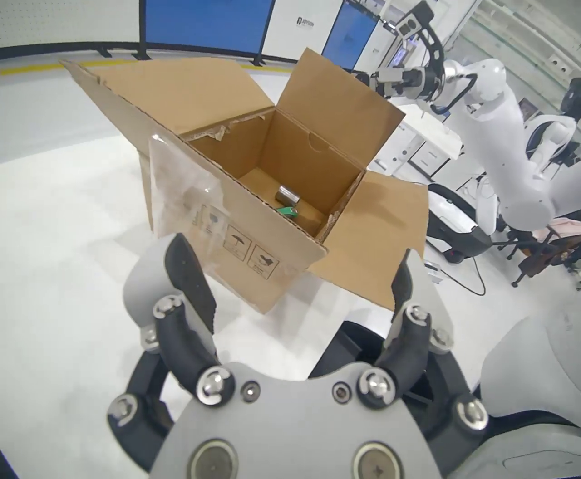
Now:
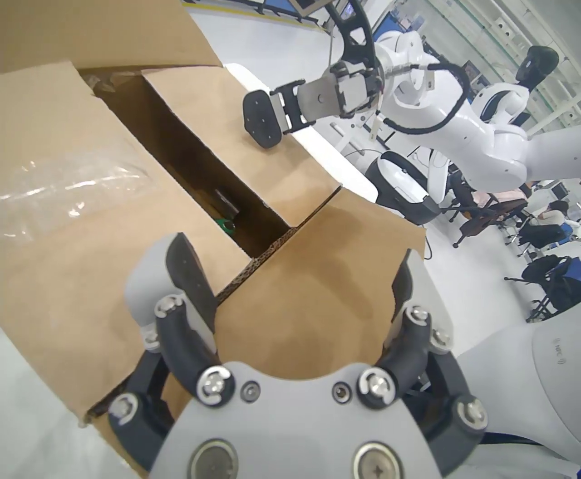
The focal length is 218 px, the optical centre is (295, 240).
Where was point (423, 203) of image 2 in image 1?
[472, 233]
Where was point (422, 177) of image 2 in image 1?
[470, 208]
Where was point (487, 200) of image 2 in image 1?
[546, 234]
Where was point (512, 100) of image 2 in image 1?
[557, 130]
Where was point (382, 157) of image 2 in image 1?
[427, 188]
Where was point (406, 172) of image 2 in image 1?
[451, 202]
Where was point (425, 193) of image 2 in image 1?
[474, 223]
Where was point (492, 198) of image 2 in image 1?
[552, 233]
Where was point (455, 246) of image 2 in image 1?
[513, 285]
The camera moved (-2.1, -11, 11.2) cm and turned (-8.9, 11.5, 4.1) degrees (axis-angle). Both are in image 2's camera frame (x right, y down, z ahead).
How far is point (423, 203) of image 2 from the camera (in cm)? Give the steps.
Same point in image 1: (472, 233)
Lens distortion: too large to triangulate
Estimated depth ≈ 169.4 cm
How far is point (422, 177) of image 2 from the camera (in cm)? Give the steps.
Same point in image 1: (470, 208)
Lens distortion: too large to triangulate
Estimated depth ≈ 184.6 cm
